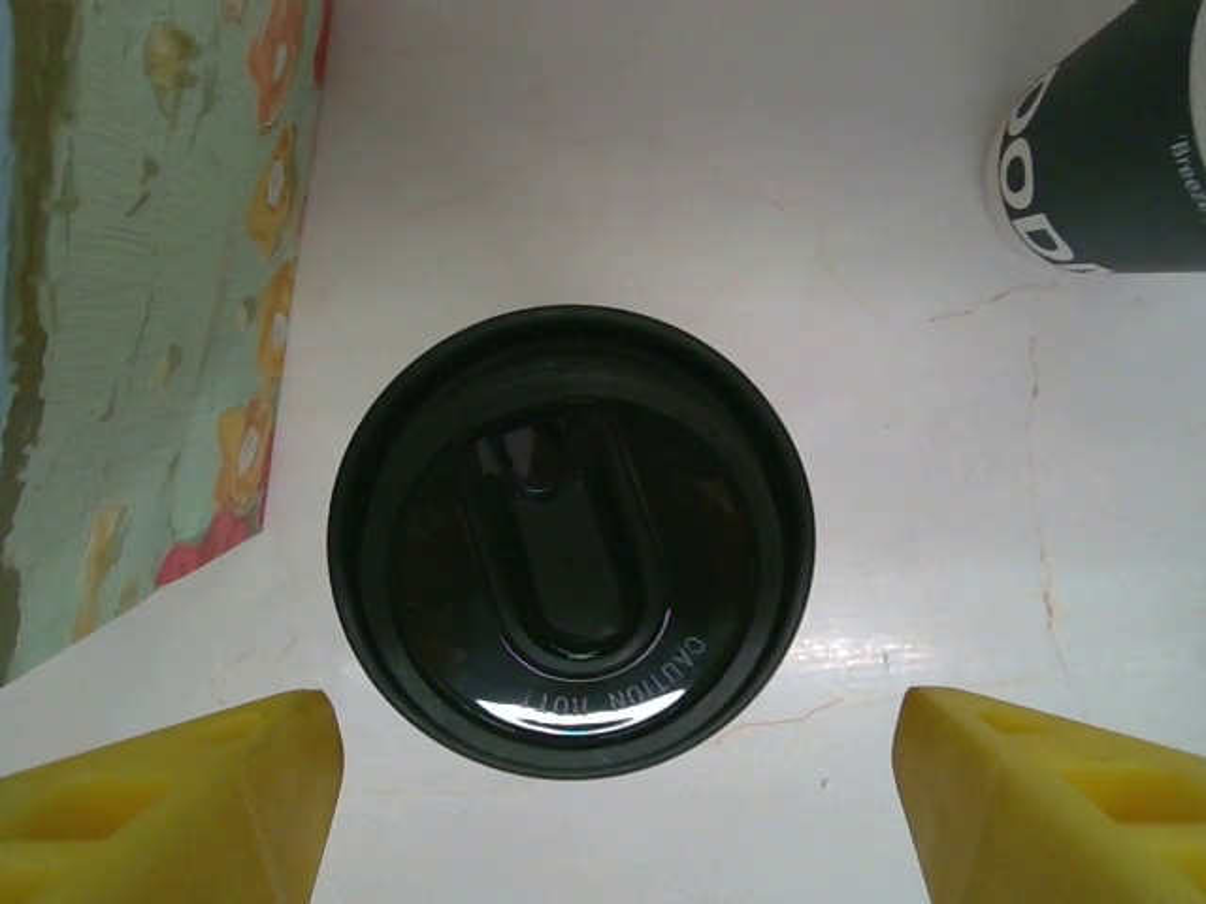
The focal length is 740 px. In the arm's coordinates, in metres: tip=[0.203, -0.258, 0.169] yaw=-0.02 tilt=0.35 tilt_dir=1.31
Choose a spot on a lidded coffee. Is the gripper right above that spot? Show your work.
Lidded coffee: at (570, 539)
Where the gripper would land: (600, 640)
Error right in the picture ≈ -0.004 m
Error up in the picture ≈ 0.018 m
Picture right, in the arm's axes = (cos(yaw), sin(yaw)) = (cos(-0.02), sin(-0.02)) = (1.000, -0.020)
Picture up, in the arm's axes = (-sin(yaw), cos(yaw)) = (0.020, 1.000)
Move = error right × picture right + error up × picture up = -0.004 × (1.000, -0.020) + 0.018 × (0.020, 1.000) = (-0.004, 0.018) m
Target = tip + move = (0.203, -0.258) + (-0.004, 0.018) = (0.199, -0.240) m
Length of the move = √((-0.004)² + 0.018²) = 0.018 m
Lined up (within 0.02 m)? 0.018 < 0.02, so yes
